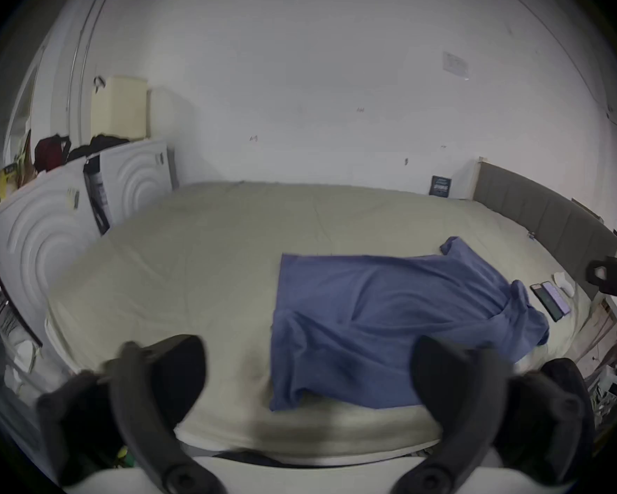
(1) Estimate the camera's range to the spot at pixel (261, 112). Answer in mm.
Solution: 1001 millimeters
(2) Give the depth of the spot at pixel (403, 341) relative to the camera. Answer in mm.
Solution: 276 millimeters
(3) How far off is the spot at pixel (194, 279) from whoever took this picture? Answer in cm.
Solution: 38 centimeters
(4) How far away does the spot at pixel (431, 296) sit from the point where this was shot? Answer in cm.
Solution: 36 centimeters
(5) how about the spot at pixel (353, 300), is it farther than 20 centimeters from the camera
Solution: Yes
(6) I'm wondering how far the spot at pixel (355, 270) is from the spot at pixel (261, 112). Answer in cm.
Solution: 111 centimeters
